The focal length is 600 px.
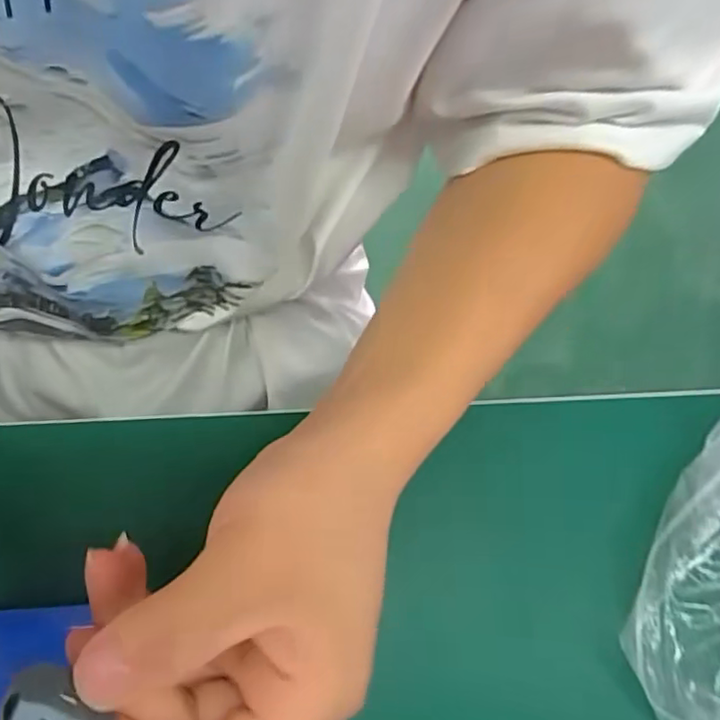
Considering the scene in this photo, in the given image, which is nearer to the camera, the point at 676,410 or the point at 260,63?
the point at 260,63

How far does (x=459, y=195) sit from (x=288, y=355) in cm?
13.8

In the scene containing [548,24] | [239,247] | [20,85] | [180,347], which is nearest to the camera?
[20,85]

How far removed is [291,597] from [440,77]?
216 millimetres

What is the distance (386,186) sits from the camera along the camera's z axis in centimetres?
34.2

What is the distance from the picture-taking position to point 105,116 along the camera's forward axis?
0.23m

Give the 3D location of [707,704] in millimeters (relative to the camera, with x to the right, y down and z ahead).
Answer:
(140, 145, 261)

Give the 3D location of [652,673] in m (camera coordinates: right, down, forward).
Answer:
(0.118, 0.132, 0.260)

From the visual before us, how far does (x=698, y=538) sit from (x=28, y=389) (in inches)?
14.17

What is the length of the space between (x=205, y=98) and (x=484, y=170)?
0.13 metres

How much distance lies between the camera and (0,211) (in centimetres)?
24.5

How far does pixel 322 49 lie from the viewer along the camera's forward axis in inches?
8.45

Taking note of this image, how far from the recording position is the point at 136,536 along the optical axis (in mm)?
279

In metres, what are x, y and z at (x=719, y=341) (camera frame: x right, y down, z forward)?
(0.567, -0.011, 1.151)

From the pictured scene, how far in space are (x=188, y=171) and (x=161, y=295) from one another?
84mm

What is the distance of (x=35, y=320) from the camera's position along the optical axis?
0.32 m

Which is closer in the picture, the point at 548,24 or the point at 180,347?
the point at 548,24

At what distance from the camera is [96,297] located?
0.988 feet

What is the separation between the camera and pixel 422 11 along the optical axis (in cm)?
23.7

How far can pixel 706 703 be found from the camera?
0.857 feet

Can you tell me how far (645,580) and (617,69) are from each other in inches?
7.90

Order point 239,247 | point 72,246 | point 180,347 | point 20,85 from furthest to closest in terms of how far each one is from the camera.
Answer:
point 180,347
point 239,247
point 72,246
point 20,85

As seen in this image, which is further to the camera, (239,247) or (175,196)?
(239,247)
